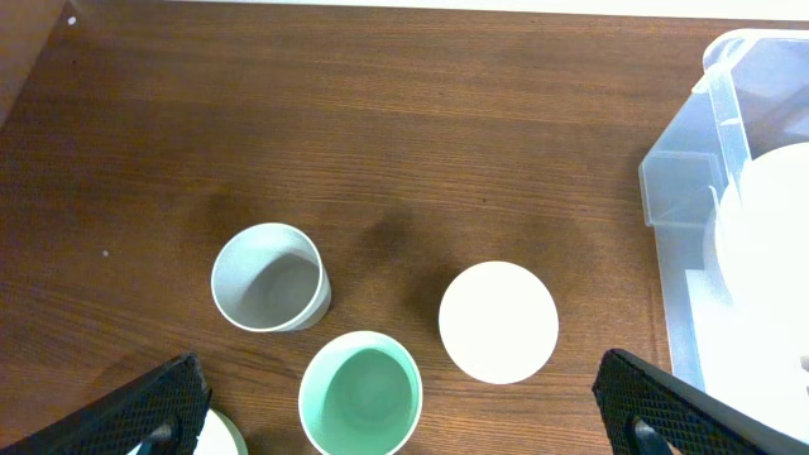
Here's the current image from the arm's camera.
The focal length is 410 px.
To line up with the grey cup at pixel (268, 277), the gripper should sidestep left.
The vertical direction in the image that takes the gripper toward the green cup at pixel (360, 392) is down.
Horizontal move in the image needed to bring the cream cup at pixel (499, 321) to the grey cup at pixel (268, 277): left.
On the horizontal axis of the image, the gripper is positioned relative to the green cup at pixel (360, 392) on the right.
